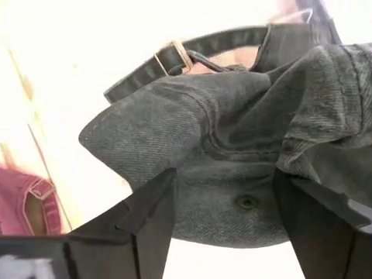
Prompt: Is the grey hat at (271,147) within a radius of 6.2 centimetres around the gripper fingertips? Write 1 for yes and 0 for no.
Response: 1

